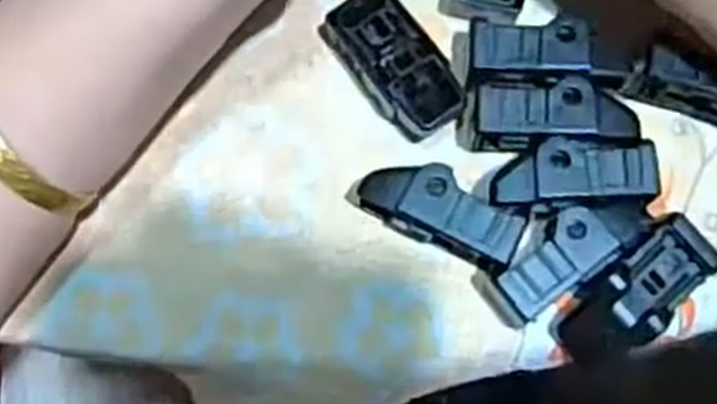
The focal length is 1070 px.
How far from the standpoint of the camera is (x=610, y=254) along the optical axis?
1.004ft

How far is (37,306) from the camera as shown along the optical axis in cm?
31.9

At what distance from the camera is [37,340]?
0.32 metres

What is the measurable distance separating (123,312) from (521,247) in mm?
119

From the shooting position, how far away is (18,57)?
25.9 cm

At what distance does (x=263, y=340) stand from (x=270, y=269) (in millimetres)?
22

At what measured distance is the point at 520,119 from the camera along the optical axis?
1.029 feet

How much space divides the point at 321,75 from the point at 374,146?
0.03m

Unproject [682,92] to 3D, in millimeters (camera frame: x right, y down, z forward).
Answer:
(97, -33, 322)

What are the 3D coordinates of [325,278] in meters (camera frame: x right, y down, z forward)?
(-0.010, 0.023, 0.324)

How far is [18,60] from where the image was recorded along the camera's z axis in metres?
0.26

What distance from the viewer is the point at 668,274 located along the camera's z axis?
1.017 feet

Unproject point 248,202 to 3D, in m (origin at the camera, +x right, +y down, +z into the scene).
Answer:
(-0.034, 0.000, 0.328)

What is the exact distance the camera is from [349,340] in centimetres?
31.9

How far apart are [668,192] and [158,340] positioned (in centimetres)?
16.1

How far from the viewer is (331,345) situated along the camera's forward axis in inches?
12.55

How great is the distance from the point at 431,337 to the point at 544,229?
4.7cm
